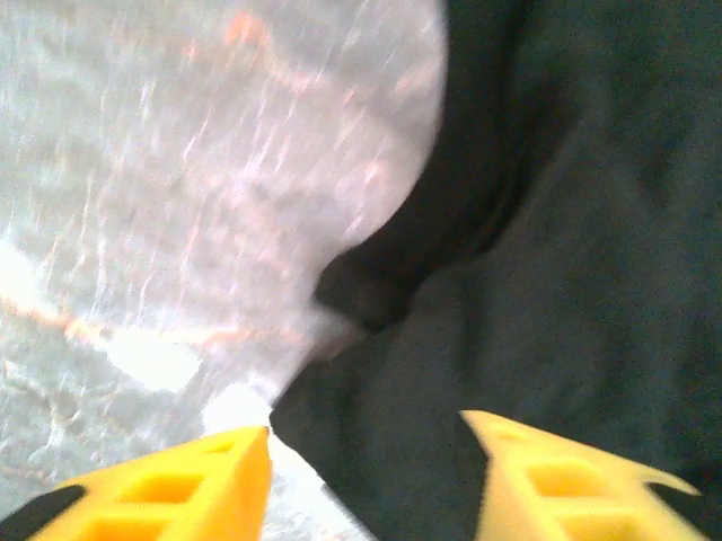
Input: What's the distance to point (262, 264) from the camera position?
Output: Around 7.8 inches
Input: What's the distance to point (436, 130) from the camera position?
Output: Around 7.9 inches
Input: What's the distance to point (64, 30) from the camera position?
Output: Around 7.1 inches
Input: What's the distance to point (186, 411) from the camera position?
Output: Around 8.0 inches
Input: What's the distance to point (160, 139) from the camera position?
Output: Around 7.4 inches
